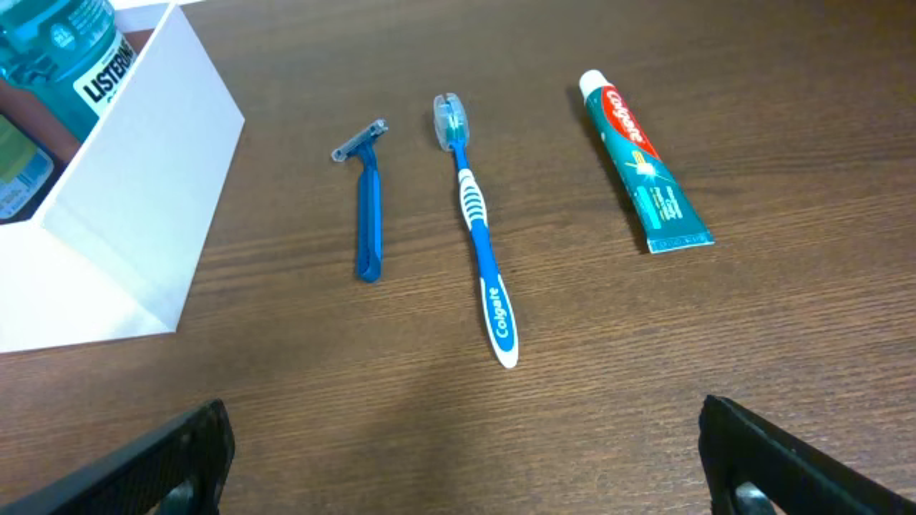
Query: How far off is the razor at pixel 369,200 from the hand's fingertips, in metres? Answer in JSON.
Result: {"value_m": 0.212}
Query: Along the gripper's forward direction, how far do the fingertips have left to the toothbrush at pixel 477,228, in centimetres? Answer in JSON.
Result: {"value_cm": 17.2}
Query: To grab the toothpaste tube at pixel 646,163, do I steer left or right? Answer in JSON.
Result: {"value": "right"}
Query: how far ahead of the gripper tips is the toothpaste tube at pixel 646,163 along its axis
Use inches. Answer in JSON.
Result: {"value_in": 7.5}
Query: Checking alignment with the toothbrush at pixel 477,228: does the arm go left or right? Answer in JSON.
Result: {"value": "right"}
